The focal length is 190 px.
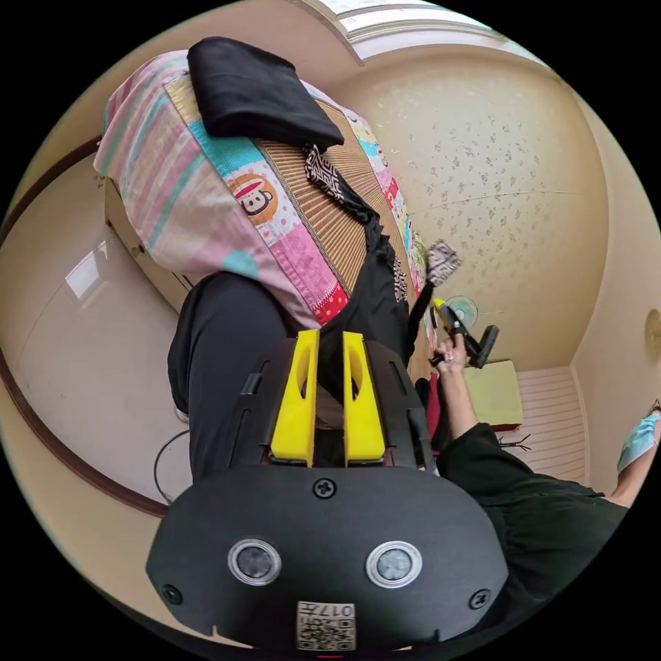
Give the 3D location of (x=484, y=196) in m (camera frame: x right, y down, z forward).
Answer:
(1.284, -1.196, 1.097)

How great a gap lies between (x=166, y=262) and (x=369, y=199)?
2.247 feet

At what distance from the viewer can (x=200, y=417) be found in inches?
7.52

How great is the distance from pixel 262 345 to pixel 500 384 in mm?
3043

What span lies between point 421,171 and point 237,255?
70.15 inches

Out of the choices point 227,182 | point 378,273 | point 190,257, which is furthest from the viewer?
point 378,273

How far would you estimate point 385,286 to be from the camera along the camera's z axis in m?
0.561

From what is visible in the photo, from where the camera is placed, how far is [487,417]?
1911 mm

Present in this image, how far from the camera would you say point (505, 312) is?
1752mm

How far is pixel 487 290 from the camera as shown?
1687 millimetres

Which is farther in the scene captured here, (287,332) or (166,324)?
(166,324)

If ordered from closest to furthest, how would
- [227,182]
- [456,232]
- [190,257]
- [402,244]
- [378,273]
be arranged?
1. [227,182]
2. [190,257]
3. [378,273]
4. [402,244]
5. [456,232]

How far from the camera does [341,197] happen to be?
0.376 m

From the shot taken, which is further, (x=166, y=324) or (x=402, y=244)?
(x=402, y=244)

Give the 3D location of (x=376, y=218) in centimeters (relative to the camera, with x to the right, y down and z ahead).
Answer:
(13.3, -36.7, 53.6)

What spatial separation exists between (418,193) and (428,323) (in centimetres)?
115.0

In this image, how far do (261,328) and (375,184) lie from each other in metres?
0.905

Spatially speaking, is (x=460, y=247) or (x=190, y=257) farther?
(x=460, y=247)

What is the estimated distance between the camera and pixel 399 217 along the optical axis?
43.99 inches

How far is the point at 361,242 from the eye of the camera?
1.569 ft

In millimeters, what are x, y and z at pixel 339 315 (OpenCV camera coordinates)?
(10, -38, 345)

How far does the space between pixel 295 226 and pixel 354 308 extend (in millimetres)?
184

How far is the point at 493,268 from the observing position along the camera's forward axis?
1503mm
